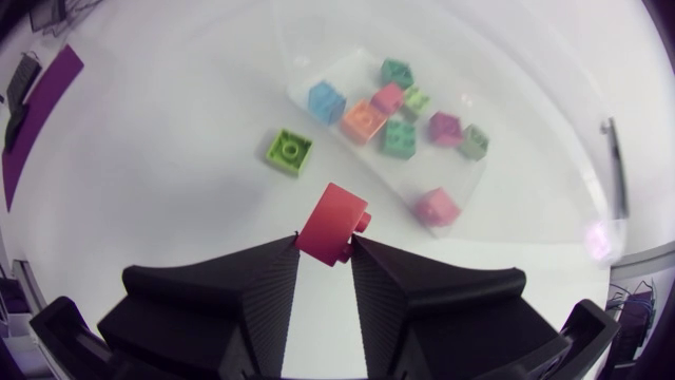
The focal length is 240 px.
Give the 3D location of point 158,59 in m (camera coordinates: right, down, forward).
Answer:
(-0.234, -0.164, 0.241)

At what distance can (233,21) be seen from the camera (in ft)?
0.912

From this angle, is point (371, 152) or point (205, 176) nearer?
point (205, 176)

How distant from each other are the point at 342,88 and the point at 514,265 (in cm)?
30.8

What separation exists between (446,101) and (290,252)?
0.287 m

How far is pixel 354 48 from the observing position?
0.934 ft

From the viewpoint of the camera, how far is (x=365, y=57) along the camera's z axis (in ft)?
0.923

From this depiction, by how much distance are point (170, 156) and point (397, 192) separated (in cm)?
23.0

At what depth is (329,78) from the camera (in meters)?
0.261

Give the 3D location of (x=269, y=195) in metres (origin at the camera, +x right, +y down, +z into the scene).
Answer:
(-0.052, 0.016, 0.208)

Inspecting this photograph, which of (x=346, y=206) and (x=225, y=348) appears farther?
(x=346, y=206)

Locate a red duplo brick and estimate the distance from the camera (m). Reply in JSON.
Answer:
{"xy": [334, 221], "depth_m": 0.101}

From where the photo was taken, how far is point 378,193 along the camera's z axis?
0.224 m

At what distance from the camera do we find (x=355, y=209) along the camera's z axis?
102 mm

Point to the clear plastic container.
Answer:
(527,117)

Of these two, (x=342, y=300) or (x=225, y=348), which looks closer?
(x=225, y=348)

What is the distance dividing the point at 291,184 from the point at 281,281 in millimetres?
145

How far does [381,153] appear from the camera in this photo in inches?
9.36

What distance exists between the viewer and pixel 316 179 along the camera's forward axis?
0.219m
